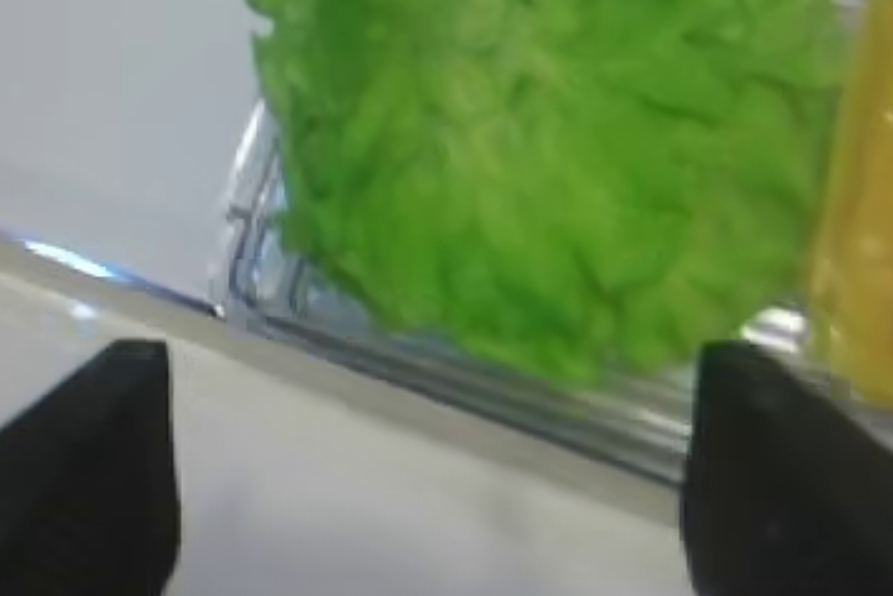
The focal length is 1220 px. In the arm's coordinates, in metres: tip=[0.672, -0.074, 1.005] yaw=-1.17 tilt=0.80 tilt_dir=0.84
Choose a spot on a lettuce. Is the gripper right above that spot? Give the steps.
Lettuce: pixel (547, 61)
Spot straight below the gripper: (728, 528)
Gap right in the image: about -0.023 m
Gap up in the image: about 0.094 m
Image right, in the arm's axes = (cos(yaw), sin(yaw)) = (cos(-1.17), sin(-1.17)) = (0.390, -0.921)
Image up, in the arm's axes = (-sin(yaw), cos(yaw)) = (0.921, 0.390)
Move = gap right * image right + gap up * image up = -0.023 * (0.390, -0.921) + 0.094 * (0.921, 0.390) = (0.078, 0.058) m
Target = tip + move = (0.672, -0.074) + (0.078, 0.058) = (0.750, -0.016) m
Length of the move = sqrt(0.078^2 + 0.058^2) = 0.097 m
Lined up (within 0.02 m)? 0.097 >= 0.02, so no
